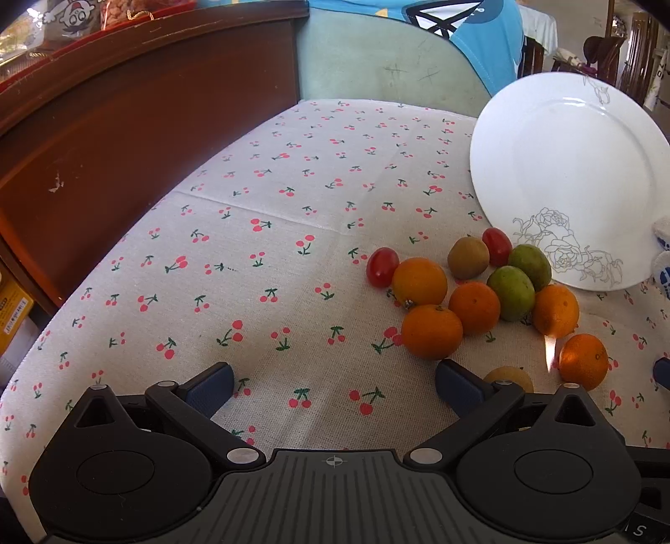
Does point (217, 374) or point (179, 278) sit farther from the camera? Point (179, 278).
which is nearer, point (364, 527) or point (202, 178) Point (364, 527).
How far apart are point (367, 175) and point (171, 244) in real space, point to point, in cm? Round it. 18 cm.
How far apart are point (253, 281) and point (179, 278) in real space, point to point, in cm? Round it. 5 cm.
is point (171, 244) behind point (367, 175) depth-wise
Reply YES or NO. NO.
